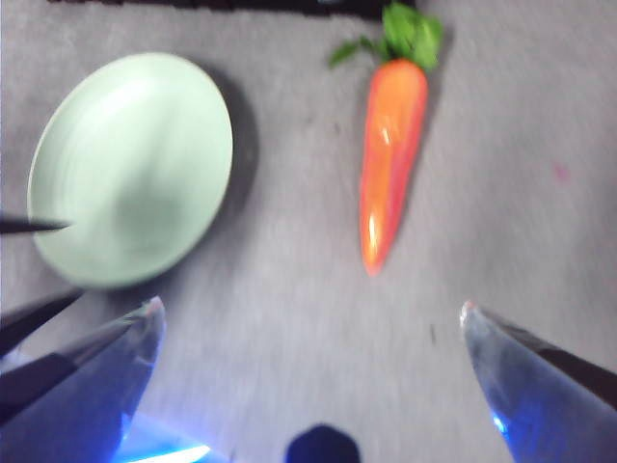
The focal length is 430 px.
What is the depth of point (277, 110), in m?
0.36
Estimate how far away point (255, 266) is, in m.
0.33
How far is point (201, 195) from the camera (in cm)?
35.9
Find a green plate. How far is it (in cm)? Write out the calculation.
Position in the image: (131, 164)
Edges: (59, 272), (201, 70)
Span in pixels = sqrt((201 - 59)^2 + (272 - 70)^2) = 247 px
Real span ≈ 20.4 cm
Depth = focal length * real span / span in pixels = 430 * 20.4 / 247 = 35.5 cm
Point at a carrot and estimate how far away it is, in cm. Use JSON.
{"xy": [408, 48], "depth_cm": 30.8}
